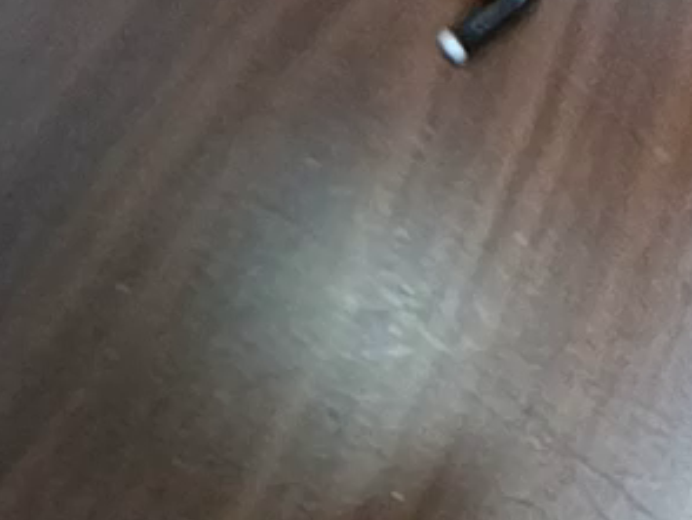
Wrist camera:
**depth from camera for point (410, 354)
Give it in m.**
Approximately 0.138 metres.

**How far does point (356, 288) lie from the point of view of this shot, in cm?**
Approximately 14.2 centimetres.

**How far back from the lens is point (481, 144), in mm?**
Approximately 148 millimetres.

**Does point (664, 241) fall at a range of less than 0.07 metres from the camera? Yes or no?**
No.

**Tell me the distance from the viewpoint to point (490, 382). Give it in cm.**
Approximately 13.6 centimetres.

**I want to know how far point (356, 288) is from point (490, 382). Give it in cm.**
Approximately 2.9 centimetres.

